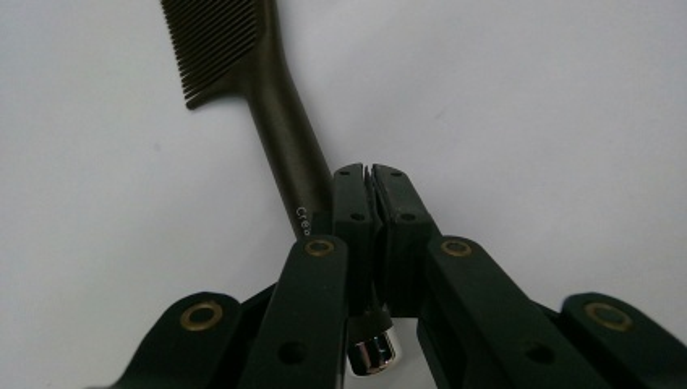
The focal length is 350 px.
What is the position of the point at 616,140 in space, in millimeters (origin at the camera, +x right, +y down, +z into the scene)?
(91, -18, 116)

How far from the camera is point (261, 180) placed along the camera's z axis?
128 millimetres

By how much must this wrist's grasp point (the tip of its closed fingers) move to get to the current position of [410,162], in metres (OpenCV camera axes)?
(0.013, -0.018, 0.010)

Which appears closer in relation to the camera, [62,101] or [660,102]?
[660,102]

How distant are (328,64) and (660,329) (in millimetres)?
120

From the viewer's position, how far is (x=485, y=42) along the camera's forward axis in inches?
5.04

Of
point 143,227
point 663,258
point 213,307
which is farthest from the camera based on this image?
point 143,227

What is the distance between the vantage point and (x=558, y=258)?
11.1 cm

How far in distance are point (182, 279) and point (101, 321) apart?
0.109ft

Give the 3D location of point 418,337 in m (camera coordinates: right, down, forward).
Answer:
(0.018, 0.033, 0.080)

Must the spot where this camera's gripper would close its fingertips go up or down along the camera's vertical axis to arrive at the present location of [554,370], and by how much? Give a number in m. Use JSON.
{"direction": "down", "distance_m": 0.016}

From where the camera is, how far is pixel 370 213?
0.084 metres

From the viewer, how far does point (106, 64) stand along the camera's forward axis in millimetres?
147

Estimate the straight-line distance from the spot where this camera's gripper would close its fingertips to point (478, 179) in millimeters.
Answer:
38

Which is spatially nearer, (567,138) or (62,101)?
(567,138)

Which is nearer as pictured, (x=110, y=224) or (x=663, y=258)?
(x=663, y=258)

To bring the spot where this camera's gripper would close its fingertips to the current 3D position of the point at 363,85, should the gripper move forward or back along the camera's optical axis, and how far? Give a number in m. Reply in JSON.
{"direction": "forward", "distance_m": 0.018}

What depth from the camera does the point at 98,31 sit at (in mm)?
151

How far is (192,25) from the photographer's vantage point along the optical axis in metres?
0.145

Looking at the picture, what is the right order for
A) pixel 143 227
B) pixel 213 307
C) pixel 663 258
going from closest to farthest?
1. pixel 213 307
2. pixel 663 258
3. pixel 143 227

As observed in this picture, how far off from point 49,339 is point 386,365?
123 millimetres

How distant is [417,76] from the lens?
0.129 meters

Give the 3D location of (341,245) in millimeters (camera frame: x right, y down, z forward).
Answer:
(0, 11, 74)

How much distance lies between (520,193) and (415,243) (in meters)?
0.057

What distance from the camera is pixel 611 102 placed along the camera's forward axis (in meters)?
0.118

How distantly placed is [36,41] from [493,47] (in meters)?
0.192

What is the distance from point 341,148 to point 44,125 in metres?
0.125
